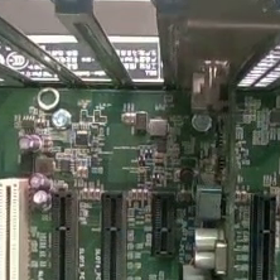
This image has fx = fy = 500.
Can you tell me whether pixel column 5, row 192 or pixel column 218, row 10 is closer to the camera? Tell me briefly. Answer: Looks like pixel column 218, row 10.
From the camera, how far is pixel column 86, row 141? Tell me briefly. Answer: About 0.21 meters from the camera.
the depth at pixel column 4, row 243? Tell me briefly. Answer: It's roughly 0.20 meters from the lens.
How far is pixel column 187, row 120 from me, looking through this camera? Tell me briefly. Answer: Pixel column 187, row 120 sits about 0.21 meters away.
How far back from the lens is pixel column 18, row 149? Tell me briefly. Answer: Pixel column 18, row 149 sits about 0.21 meters away.
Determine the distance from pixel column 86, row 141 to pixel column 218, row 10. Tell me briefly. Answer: About 0.12 meters apart.
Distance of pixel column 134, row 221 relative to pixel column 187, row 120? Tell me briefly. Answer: 0.05 meters or so.
